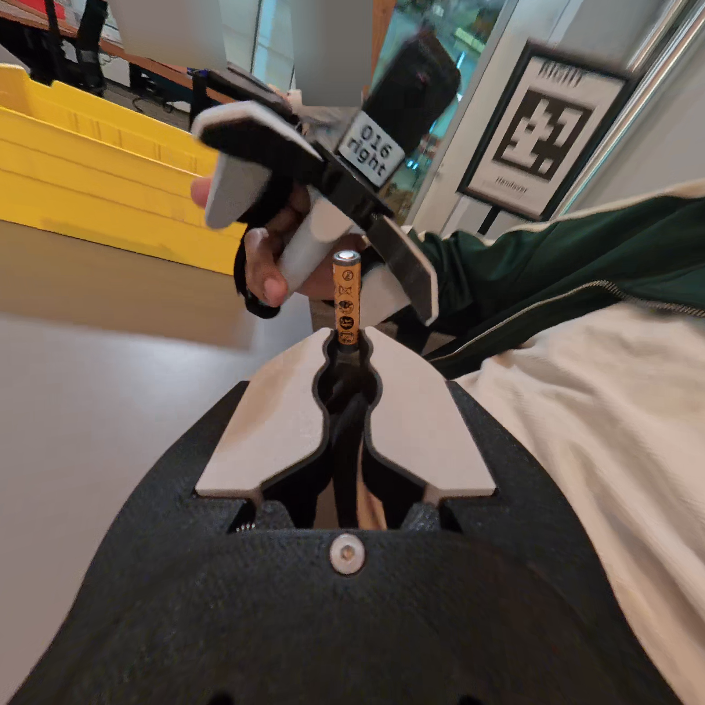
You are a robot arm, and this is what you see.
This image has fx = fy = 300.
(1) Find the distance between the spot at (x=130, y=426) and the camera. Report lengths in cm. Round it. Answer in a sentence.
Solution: The spot at (x=130, y=426) sits about 18 cm away.
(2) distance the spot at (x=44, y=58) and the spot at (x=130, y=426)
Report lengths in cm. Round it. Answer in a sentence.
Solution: The distance is about 431 cm.
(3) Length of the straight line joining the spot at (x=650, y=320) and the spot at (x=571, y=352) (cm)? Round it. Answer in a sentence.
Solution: It's about 6 cm.
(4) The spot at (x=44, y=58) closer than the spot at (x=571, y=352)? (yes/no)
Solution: No
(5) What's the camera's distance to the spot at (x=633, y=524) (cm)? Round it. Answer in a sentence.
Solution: I'd say 17 cm.
